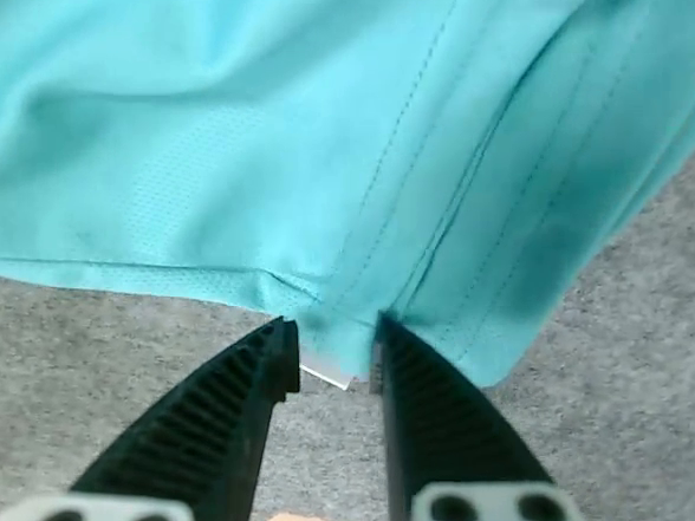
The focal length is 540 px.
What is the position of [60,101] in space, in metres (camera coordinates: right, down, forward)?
(-0.065, -0.036, 0.121)

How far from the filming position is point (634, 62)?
112 mm

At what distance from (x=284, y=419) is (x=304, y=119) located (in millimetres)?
121

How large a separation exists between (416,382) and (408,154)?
0.052 m

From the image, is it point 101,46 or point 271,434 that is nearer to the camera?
point 101,46

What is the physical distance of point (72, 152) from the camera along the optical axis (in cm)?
12.8

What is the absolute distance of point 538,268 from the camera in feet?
0.450

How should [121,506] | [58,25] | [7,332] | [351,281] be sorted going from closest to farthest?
[121,506] → [58,25] → [351,281] → [7,332]

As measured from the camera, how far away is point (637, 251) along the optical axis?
0.504 ft

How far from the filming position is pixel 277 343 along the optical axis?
123mm

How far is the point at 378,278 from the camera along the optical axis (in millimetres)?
142

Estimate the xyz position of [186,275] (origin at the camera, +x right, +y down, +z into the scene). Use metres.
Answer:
(-0.043, 0.004, 0.143)

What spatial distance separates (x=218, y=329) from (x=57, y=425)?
0.086 meters

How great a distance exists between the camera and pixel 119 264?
140 millimetres

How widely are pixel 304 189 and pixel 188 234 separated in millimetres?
32

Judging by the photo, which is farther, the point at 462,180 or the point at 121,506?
the point at 462,180

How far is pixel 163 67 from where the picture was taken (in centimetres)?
11.6

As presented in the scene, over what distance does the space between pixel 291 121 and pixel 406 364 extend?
6.0cm

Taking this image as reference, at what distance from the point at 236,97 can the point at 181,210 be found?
0.104 feet

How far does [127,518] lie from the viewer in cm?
7.2

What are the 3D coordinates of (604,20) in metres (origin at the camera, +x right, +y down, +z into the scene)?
(0.052, -0.048, 0.110)

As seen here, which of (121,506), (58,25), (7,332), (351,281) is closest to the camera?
(121,506)

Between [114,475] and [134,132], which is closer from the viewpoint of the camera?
[114,475]
